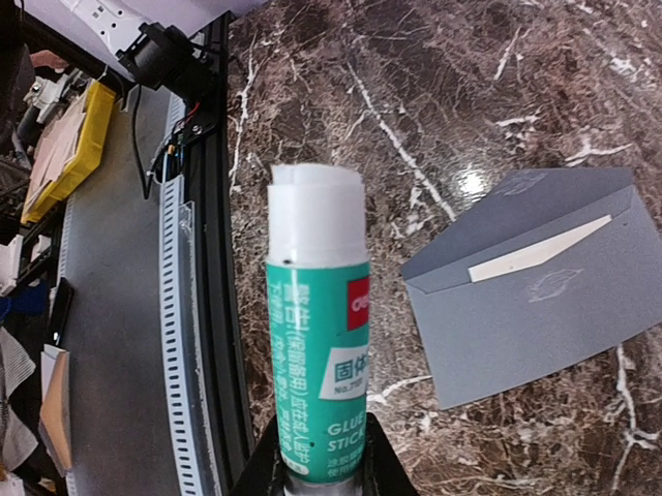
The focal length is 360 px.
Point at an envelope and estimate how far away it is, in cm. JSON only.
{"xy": [543, 278], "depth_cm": 23.4}
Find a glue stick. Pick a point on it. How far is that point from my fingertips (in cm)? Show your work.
Where the fingertips would meet: at (322, 428), depth ~ 9.4 cm
Glue stick: at (318, 268), depth ~ 5.9 cm
Forward = object depth - fingertip depth = 5.9 - 9.4 = -3.5 cm
Right of the fingertips ~ -0.1 cm
Down from the fingertips ~ -4.9 cm
Total distance = sqrt(forward**2 + right**2 + down**2) = sqrt((-3.5)**2 + (-0.1)**2 + (-4.9)**2) = 6.0 cm
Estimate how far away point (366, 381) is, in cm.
6.8
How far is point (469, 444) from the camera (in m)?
0.23
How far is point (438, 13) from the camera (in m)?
0.34
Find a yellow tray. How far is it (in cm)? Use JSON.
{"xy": [99, 102], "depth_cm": 61.1}
